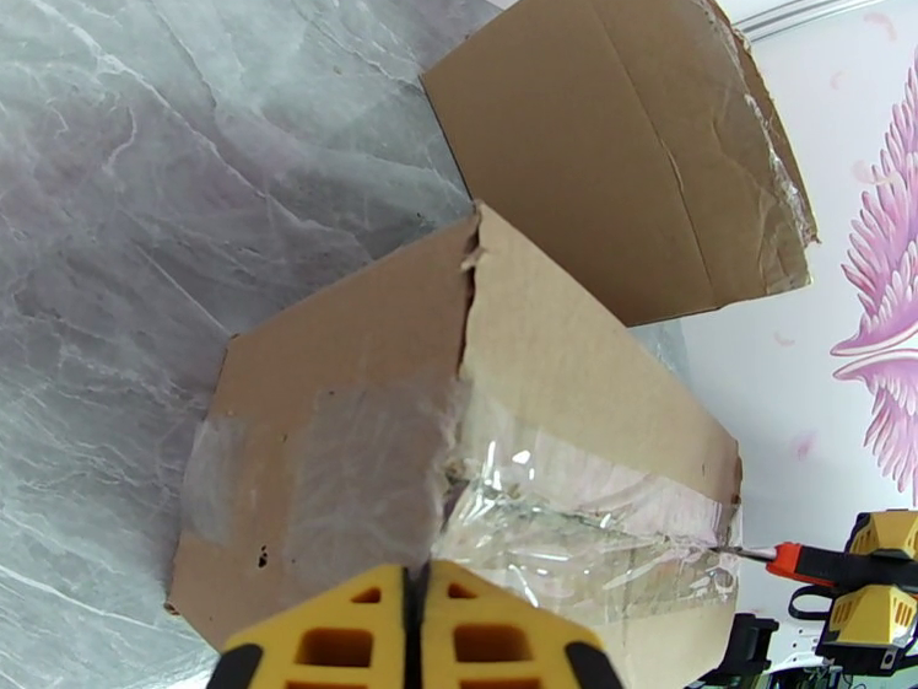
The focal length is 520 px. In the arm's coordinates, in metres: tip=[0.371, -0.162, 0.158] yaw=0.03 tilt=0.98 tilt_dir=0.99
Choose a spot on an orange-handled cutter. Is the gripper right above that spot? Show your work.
Orange-handled cutter: at (795, 554)
Spot straight below the gripper: (315, 550)
Gap right in the image: about 0.187 m
Gap up in the image: about -0.034 m
Image right, in the arm's axes = (cos(yaw), sin(yaw)) = (cos(0.03), sin(0.03)) = (1.000, 0.030)
Image up, in the arm's axes = (-sin(yaw), cos(yaw)) = (-0.030, 1.000)
Move = gap right * image right + gap up * image up = 0.187 * (1.000, 0.030) + (-0.034) * (-0.030, 1.000) = (0.188, -0.028) m
Target = tip + move = (0.371, -0.162) + (0.188, -0.028) = (0.559, -0.190) m
Distance to move = sqrt(0.188^2 + (-0.028)^2) = 0.190 m
Lined up (within 0.02 m)? 0.190 >= 0.02, so no
